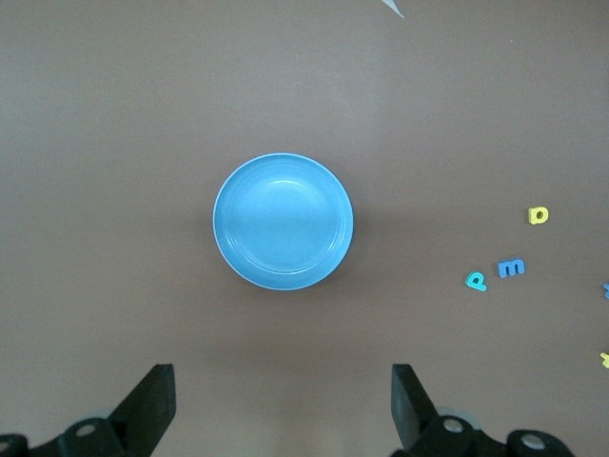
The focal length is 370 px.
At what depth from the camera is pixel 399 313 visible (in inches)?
22.60

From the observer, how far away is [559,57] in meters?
0.490

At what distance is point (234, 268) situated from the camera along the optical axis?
0.537m

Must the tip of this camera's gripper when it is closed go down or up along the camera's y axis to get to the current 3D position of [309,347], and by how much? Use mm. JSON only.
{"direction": "down", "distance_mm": 122}

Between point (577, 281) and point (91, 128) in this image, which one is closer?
point (91, 128)

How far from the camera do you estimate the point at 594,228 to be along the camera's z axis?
0.539 metres

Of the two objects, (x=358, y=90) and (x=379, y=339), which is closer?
(x=358, y=90)

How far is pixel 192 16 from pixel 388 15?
260 millimetres

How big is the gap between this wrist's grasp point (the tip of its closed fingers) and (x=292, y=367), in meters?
0.460

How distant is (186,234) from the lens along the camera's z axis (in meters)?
0.552

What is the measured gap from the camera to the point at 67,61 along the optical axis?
19.73 inches

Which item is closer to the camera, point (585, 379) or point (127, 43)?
point (127, 43)

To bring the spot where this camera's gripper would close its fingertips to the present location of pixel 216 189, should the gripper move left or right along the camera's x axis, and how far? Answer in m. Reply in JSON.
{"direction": "left", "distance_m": 0.122}

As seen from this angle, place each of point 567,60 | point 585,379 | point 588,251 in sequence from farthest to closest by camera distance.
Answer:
1. point 585,379
2. point 588,251
3. point 567,60

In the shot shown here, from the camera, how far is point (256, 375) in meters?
0.602

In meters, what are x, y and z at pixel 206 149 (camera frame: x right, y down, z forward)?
(-0.145, -0.118, 0.524)

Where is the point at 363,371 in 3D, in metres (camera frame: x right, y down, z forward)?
(0.092, 0.226, 0.597)

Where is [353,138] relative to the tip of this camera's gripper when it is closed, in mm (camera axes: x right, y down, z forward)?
(75, -194, 353)

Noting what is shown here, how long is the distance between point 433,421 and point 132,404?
0.094 m

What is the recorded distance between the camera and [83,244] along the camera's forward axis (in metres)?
0.558

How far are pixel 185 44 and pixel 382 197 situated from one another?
34.3cm

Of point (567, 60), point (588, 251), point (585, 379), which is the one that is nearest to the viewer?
point (567, 60)

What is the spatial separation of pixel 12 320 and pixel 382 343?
23.35 inches

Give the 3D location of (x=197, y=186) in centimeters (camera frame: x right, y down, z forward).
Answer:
(-16.0, -6.8, 53.6)

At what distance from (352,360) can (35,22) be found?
66.2 cm

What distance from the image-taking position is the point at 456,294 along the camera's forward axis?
1.856 feet

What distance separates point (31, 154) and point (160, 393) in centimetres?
55.2
